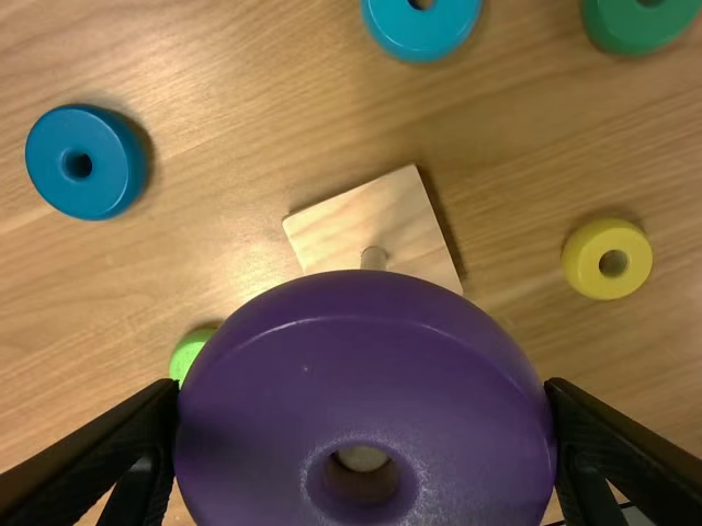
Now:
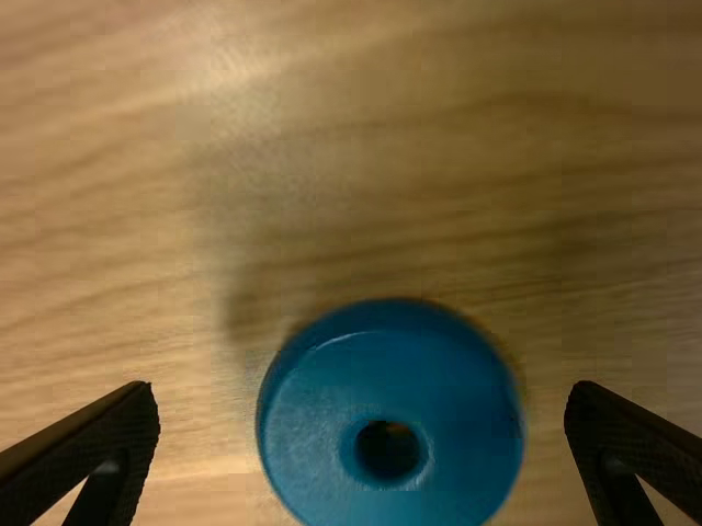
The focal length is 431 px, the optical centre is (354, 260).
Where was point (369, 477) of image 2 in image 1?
[75, 179]
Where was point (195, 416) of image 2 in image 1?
[18, 189]
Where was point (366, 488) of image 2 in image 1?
[74, 183]
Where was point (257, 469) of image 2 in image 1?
[52, 210]
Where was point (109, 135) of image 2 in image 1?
out of view
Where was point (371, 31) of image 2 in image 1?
out of view
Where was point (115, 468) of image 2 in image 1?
on the gripper
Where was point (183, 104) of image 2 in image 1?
out of view
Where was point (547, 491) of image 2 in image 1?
[177, 190]
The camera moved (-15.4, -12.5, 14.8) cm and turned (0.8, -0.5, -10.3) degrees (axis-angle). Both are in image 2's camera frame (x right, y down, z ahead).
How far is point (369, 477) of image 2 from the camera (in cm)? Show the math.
Match in image 1: (75, 179)
Lens distortion: small
Corrected for the turn = (75, 179) rotated by (-0.8, 0.5, 10.3) degrees = (99, 138)
Shift in y = 138 - 477 = -339 px
Pixels from centre = 138 - 260 = -122 px
Depth = (focal length * move down - pixels from centre * move ahead) / shift = (431 * (-12.5) - (-122) * 14.8) / (-339) = (-5387.5 - (-1805.6)) / (-339) = -3581.9 / (-339) = 10.6 cm
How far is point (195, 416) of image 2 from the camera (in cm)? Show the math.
Match in image 1: (18, 189)
Lens distortion: small
Corrected for the turn = (18, 189) rotated by (-0.8, 0.5, 10.3) degrees = (42, 138)
Shift in y = 138 - 416 = -278 px
Pixels from centre = 138 - 260 = -122 px
Depth = (focal length * move down - pixels from centre * move ahead) / shift = (431 * (-12.5) - (-122) * 14.8) / (-278) = (-5387.5 - (-1805.6)) / (-278) = -3581.9 / (-278) = 12.9 cm
